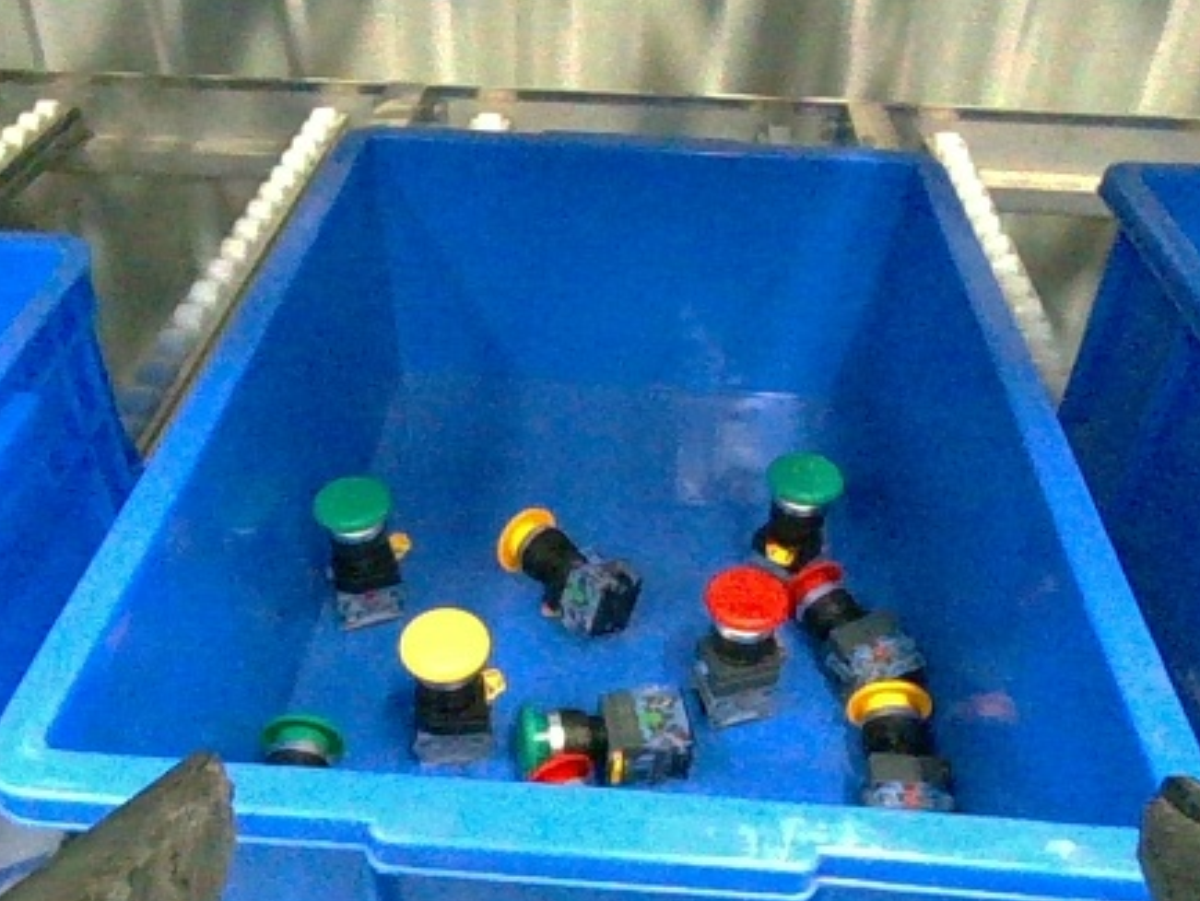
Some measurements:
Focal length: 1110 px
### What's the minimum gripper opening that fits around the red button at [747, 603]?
~3.9 cm.

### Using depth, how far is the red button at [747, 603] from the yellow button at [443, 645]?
~14.2 cm.

